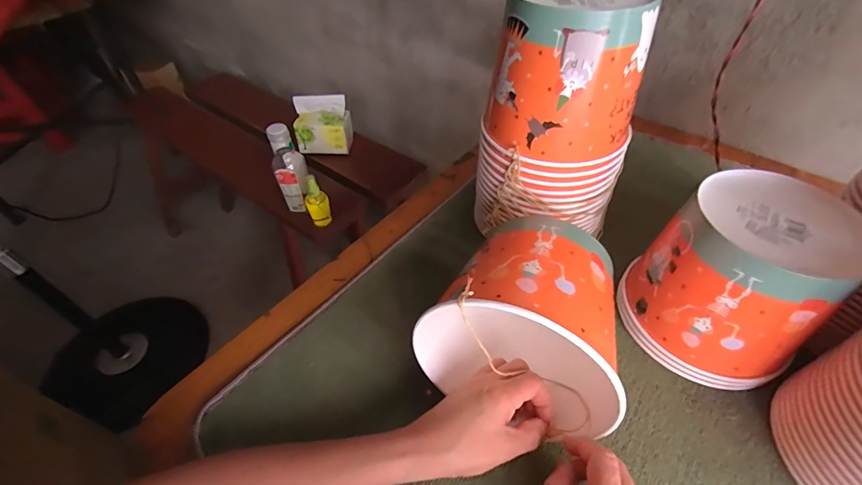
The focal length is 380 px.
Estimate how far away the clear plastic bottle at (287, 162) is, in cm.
81.0
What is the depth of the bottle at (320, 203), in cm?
82.6
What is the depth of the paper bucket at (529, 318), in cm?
34.0
